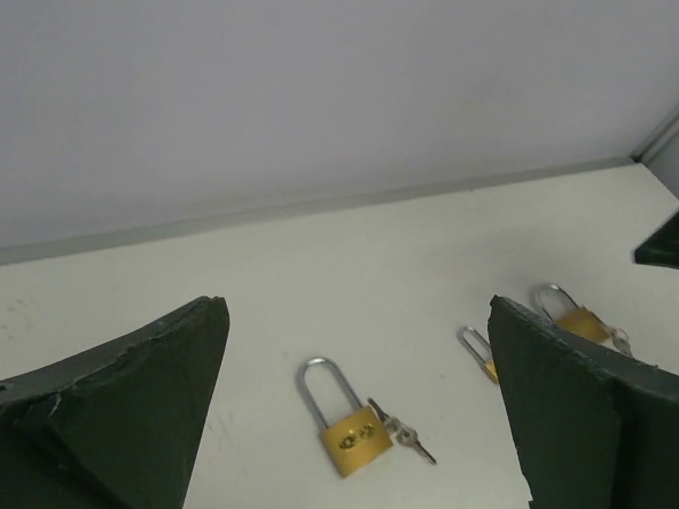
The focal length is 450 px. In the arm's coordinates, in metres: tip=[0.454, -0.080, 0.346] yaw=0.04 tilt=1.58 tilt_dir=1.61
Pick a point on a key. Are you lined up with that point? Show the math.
Key: at (406, 436)
Spot straight below the gripper: (283, 504)
Gap right in the image ≈ 0.115 m
Gap up in the image ≈ 0.065 m
Image right, in the arm's axes = (cos(yaw), sin(yaw)) = (cos(0.04), sin(0.04)) = (0.999, 0.040)
Image up, in the arm's axes = (-sin(yaw), cos(yaw)) = (-0.040, 0.999)
Move = gap right * image right + gap up * image up = 0.115 * (0.999, 0.040) + 0.065 * (-0.040, 0.999) = (0.112, 0.070) m
New position = tip + move = (0.454, -0.080) + (0.112, 0.070) = (0.566, -0.010) m
Length of the move = sqrt(0.112^2 + 0.070^2) = 0.132 m
Lined up (within 0.02 m)? 0.132 >= 0.02, so no
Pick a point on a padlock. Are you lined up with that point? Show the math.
Padlock: at (358, 438)
Spot straight below the gripper: (283, 504)
Gap right in the image ≈ 0.063 m
Gap up in the image ≈ 0.056 m
Image right, in the arm's axes = (cos(yaw), sin(yaw)) = (cos(0.04), sin(0.04)) = (0.999, 0.040)
Image up, in the arm's axes = (-sin(yaw), cos(yaw)) = (-0.040, 0.999)
Move = gap right * image right + gap up * image up = 0.063 * (0.999, 0.040) + 0.056 * (-0.040, 0.999) = (0.061, 0.058) m
New position = tip + move = (0.454, -0.080) + (0.061, 0.058) = (0.515, -0.022) m
Length of the move = sqrt(0.061^2 + 0.058^2) = 0.084 m
Lined up (within 0.02 m)? 0.084 >= 0.02, so no
